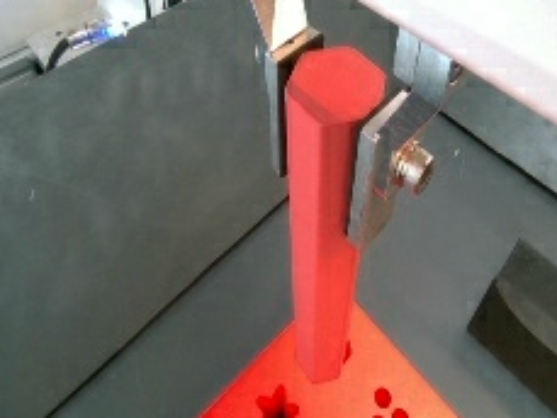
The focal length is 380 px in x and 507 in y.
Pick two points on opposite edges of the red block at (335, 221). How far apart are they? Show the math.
Real size ≈ 15.1 cm
Edges: (335, 49), (335, 375)
Size in pixels = 375 - 49 = 326 px
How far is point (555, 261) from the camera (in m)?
0.47
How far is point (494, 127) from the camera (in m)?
0.55
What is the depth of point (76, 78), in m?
0.34
